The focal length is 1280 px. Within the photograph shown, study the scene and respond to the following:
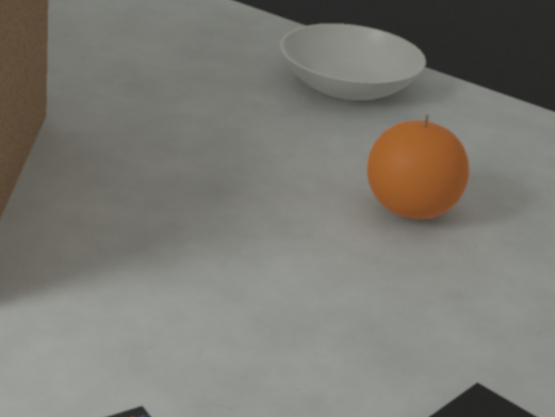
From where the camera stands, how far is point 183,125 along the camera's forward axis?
1105 millimetres

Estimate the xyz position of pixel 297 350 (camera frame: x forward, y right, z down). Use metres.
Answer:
(0.838, 0.013, 0.092)

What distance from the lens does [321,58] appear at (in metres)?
1.24

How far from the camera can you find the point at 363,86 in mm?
1141

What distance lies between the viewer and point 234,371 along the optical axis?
812mm

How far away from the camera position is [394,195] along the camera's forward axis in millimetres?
969

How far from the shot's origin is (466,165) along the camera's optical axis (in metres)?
0.98

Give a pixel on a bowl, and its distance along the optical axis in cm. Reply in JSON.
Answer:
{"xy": [352, 60], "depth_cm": 124.6}

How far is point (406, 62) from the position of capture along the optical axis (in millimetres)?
1221

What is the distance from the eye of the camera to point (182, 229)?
3.132 ft

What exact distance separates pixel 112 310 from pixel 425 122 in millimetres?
286

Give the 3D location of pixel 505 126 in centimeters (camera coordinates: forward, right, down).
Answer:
(117.0, 21.0, -7.6)
